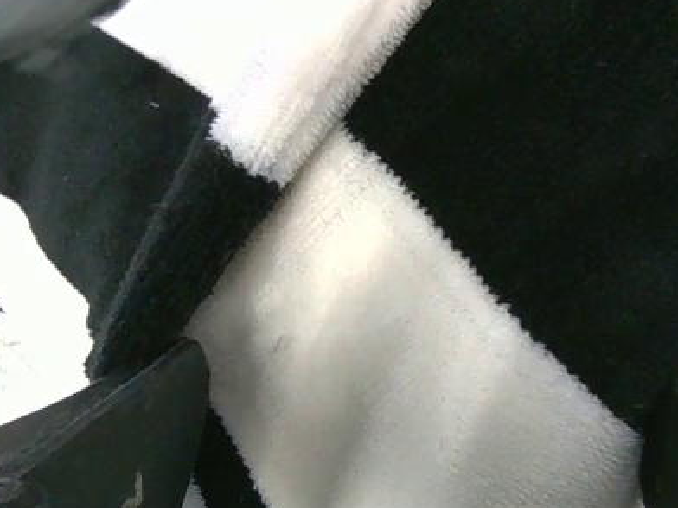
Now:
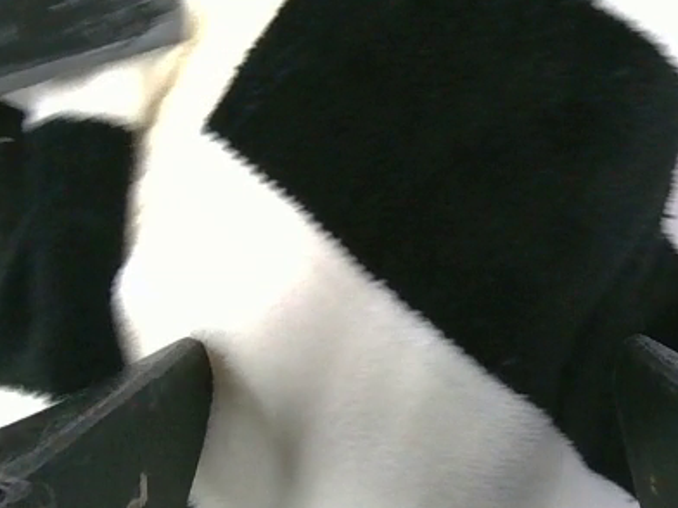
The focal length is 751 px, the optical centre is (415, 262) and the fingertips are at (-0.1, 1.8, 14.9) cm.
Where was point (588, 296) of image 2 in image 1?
out of view
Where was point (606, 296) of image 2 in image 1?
out of view
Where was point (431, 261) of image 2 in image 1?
[564, 288]
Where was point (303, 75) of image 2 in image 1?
[466, 82]
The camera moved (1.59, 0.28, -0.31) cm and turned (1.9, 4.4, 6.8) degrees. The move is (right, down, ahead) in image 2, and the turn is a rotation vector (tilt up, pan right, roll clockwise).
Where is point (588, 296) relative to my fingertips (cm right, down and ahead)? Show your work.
Same point in image 1: out of view, so can't triangulate
Estimated depth: about 15.1 cm
Right of the camera = (x - centre x) * depth / focal length = (588 - 415) * 15.1 / 751 = 3.5 cm
Down from the camera = (y - centre y) * depth / focal length = (296 - 262) * 15.1 / 751 = 0.7 cm
Offset = (right, down, depth) - fingertips = (3.5, 0.7, 15.1) - (-0.1, 1.8, 14.9) = (3.6, -1.1, 0.2) cm
Is that point where the fingertips would close? maybe
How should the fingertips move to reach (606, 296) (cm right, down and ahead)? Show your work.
Same point in image 1: out of view, so can't triangulate
Estimated depth: about 15.2 cm
Right of the camera = (x - centre x) * depth / focal length = (606 - 415) * 15.2 / 751 = 3.9 cm
Down from the camera = (y - centre y) * depth / focal length = (296 - 262) * 15.2 / 751 = 0.7 cm
Offset = (right, down, depth) - fingertips = (3.9, 0.7, 15.2) - (-0.1, 1.8, 14.9) = (4.0, -1.1, 0.3) cm
Is that point where the fingertips would close? maybe
